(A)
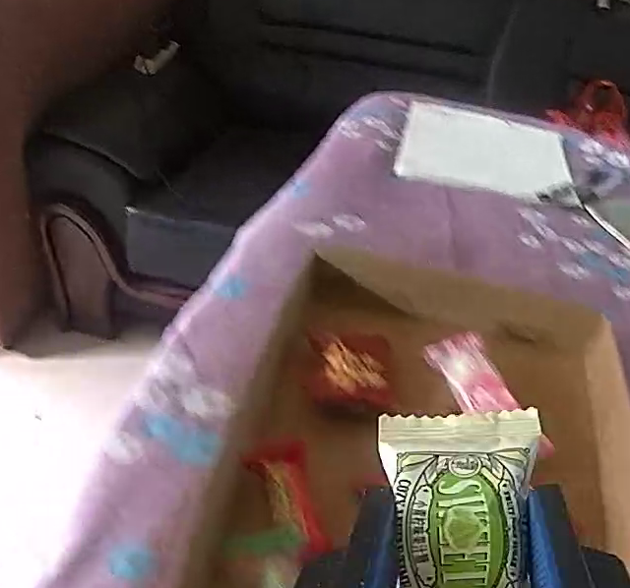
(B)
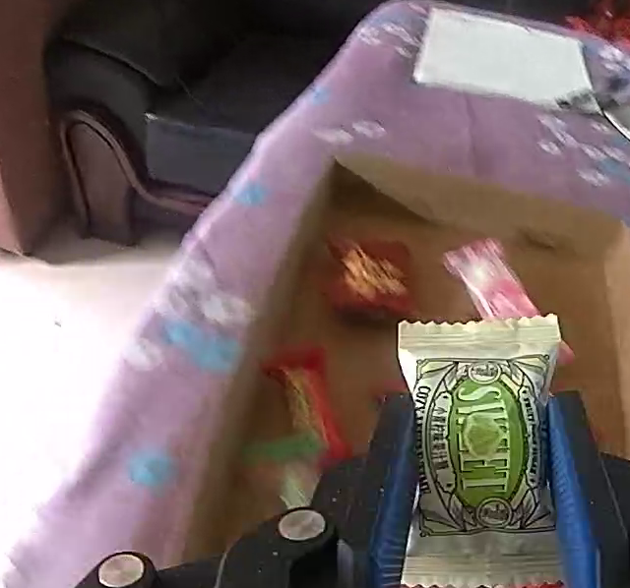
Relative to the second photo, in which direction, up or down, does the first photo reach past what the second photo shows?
up
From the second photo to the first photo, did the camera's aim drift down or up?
up
